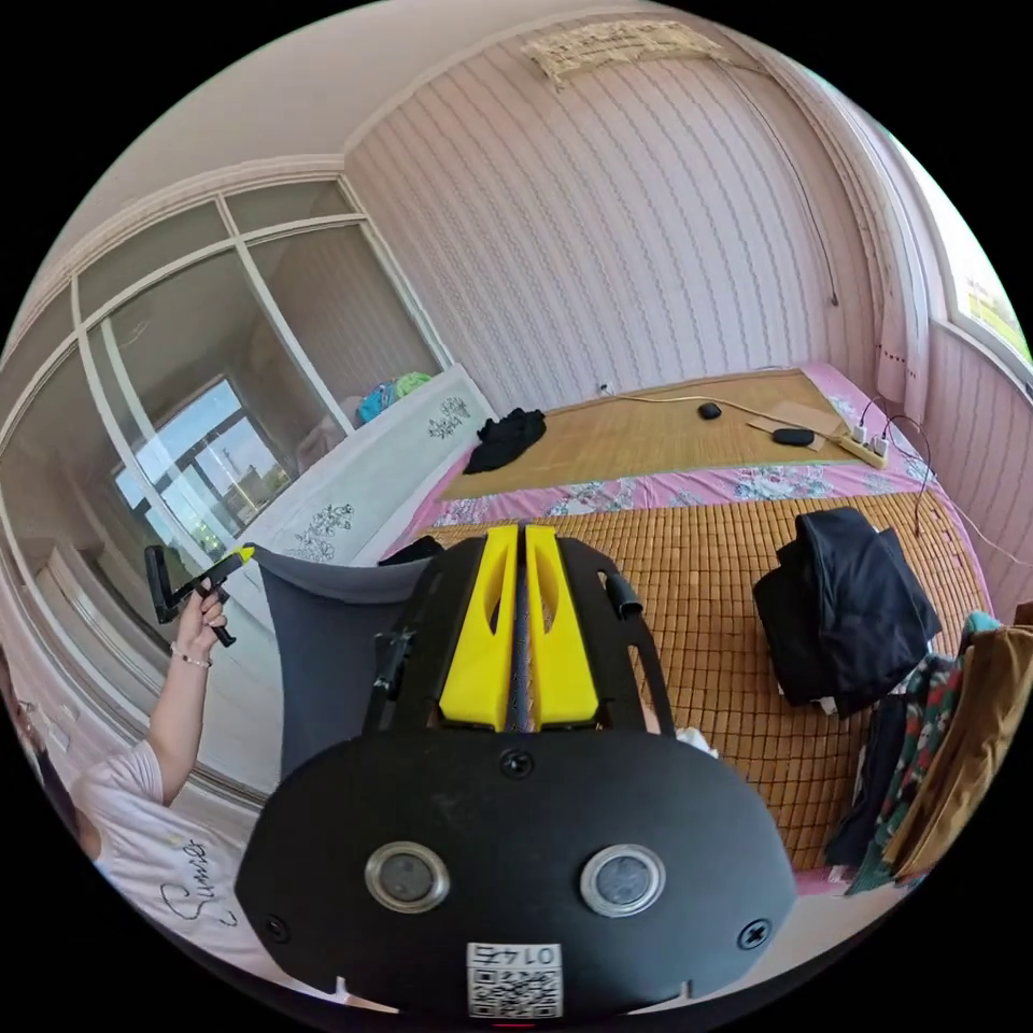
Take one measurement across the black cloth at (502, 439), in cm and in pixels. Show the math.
Physical size ≈ 44.2 cm
Endpoints: (471, 453), (544, 423)
Apparent size = sqrt((544 - 471)^2 + (453 - 423)^2) = 79 px
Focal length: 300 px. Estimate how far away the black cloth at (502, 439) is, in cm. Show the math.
Depth = focal length * physical size / apparent size = 300 * 44.2 / 79 = 167.8 cm
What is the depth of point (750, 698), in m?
0.360
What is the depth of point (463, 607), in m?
0.081
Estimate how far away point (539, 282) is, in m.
1.305
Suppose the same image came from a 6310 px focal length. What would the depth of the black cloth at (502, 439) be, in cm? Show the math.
Depth = focal length * physical size / apparent size = 6310 * 44.2 / 79 = 3530.4 cm
